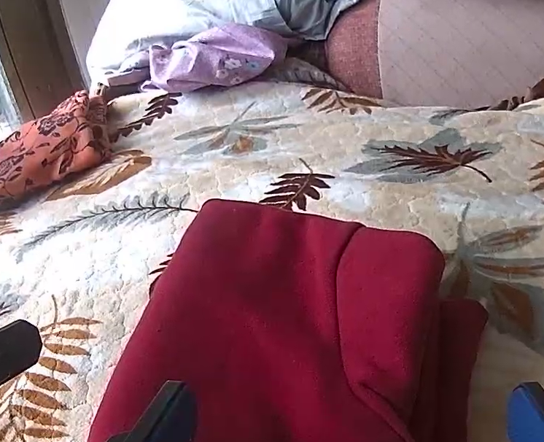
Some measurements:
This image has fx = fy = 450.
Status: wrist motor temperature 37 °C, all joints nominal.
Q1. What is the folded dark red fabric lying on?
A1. A leaf-patterned cover

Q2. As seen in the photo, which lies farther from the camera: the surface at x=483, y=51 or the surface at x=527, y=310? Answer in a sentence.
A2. The surface at x=483, y=51 lies farther out.

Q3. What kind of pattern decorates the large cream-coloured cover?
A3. Leaves

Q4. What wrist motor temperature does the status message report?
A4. 37 °C

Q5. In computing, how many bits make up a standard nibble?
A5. Four

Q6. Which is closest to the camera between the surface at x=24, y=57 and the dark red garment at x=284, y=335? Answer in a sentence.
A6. It looks like the dark red garment at x=284, y=335 is nearer.

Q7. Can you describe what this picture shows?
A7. A folded dark red piece of fabric lies on a cream, leaf-patterned cover, with other bunched-up fabrics in the background and parts of a gripper at the edges.

